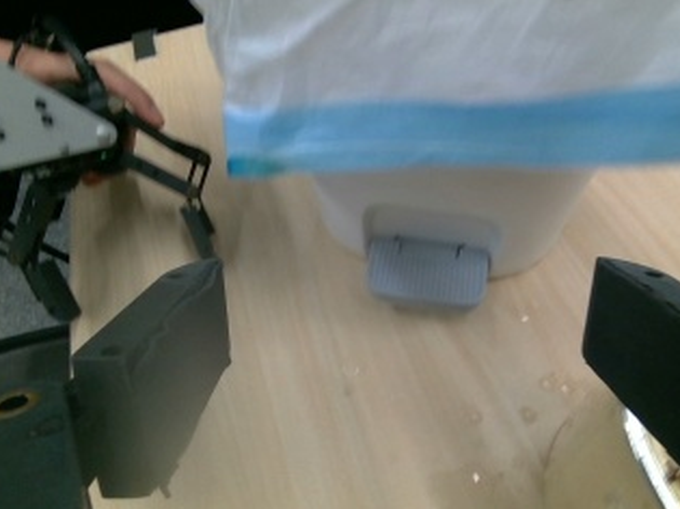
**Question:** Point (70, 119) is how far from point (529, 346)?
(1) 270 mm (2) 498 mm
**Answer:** (1) 270 mm

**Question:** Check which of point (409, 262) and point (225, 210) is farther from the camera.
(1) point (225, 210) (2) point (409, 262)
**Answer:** (1) point (225, 210)

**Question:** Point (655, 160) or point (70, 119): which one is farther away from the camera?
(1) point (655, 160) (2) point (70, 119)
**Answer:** (2) point (70, 119)

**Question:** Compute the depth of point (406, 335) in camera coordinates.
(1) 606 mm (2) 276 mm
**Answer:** (2) 276 mm

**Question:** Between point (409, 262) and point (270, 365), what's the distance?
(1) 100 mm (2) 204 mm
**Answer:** (1) 100 mm

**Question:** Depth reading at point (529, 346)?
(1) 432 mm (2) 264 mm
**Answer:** (2) 264 mm

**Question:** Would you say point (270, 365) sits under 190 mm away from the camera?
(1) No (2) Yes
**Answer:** (1) No

